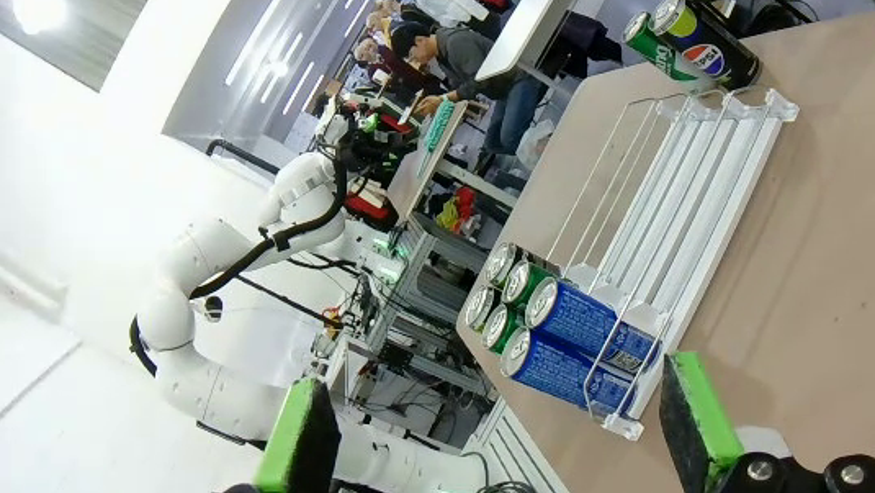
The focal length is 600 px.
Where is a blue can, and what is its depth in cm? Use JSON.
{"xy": [556, 370], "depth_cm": 54.0}
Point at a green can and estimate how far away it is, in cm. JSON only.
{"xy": [640, 36], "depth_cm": 70.1}
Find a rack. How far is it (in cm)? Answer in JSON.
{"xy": [658, 208], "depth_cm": 71.6}
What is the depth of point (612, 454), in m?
0.58
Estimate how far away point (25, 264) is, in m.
3.22
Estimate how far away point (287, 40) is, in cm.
459.3
